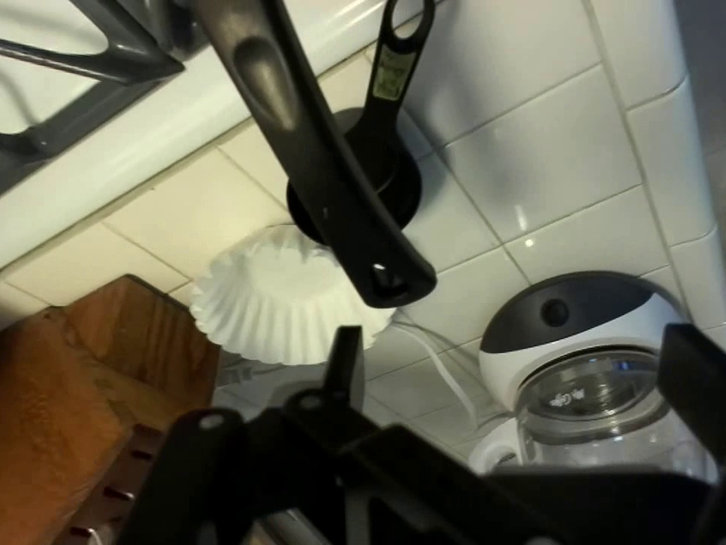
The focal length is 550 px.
**Need depth of the wooden knife block at (52, 393) from the camera. Round it.**
About 0.40 m

**i need the depth for the small black measuring cup at (403, 188)
Round it.**
About 0.32 m

**Tell me how far into the scene the spot at pixel (150, 381) sits, measured from the camera. Round it.**
About 0.41 m

